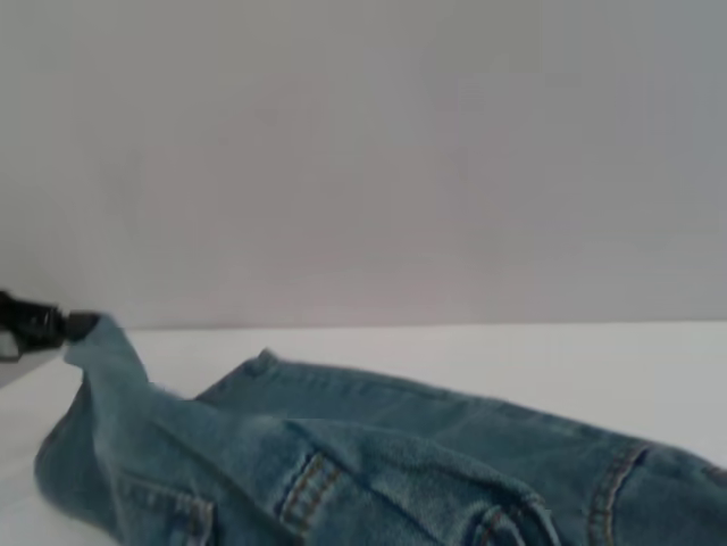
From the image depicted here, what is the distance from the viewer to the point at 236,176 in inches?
23.49

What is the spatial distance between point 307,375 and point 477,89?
0.782ft

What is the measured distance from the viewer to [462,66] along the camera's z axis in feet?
1.439

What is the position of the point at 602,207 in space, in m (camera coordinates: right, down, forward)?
(0.148, -0.043, 0.442)

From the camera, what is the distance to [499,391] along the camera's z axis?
1.425ft

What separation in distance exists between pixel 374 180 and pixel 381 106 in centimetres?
5.9

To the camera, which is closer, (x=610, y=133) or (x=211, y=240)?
(x=610, y=133)

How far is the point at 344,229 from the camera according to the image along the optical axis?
56.3 centimetres

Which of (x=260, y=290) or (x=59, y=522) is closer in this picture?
(x=59, y=522)

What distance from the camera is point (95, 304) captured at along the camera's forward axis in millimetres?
848

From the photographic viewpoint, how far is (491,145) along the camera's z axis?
457 mm

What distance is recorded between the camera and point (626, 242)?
0.445 m

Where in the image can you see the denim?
[375,456]

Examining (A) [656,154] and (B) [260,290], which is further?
(B) [260,290]

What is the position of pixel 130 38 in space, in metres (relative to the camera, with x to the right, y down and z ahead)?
(-0.199, -0.195, 0.572)

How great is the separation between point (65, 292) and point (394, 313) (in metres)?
0.501

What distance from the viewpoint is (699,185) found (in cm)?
40.6

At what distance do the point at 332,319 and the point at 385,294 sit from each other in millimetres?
74
